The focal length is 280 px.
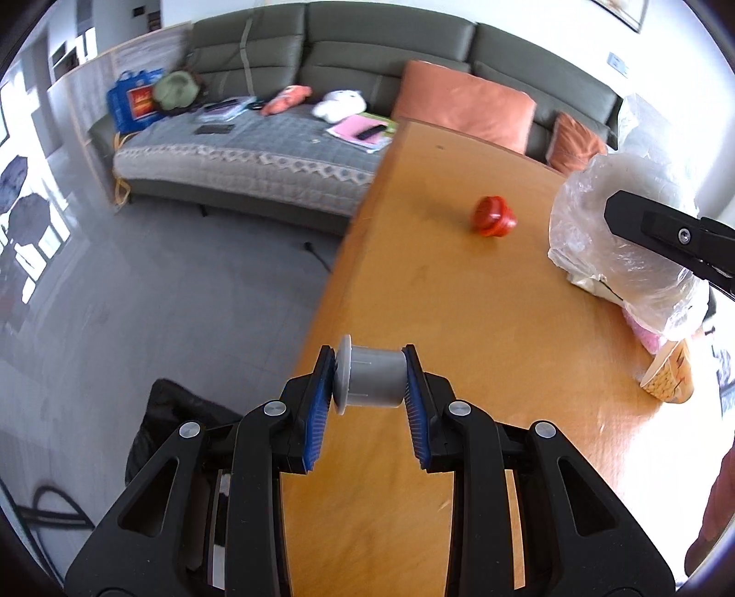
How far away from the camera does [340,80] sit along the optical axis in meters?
0.988

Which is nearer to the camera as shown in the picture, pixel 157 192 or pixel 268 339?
pixel 268 339

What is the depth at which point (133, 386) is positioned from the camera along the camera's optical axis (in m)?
0.715

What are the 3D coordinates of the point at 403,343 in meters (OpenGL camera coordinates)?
(0.024, -0.037, -0.204)

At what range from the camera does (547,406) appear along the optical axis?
0.186m

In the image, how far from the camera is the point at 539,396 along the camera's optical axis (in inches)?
7.48

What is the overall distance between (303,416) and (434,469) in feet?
0.127

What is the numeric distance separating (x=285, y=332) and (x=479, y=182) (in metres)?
0.780

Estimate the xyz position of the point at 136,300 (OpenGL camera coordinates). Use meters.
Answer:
(-0.981, -0.032, -0.900)

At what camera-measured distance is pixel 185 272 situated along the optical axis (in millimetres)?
1007

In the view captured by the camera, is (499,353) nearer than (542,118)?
Yes

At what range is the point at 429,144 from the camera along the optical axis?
38.9 centimetres

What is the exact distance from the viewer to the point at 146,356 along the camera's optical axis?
0.790 metres

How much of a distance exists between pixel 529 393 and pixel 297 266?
1.002m

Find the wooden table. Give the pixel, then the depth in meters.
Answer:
[459,321], 0.220 meters

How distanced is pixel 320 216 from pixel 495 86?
2.890ft

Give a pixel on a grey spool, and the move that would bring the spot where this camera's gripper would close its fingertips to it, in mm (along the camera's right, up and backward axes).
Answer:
(372,377), offset (1, 4, 28)

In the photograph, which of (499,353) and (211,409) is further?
(211,409)

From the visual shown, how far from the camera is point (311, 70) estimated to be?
0.994m
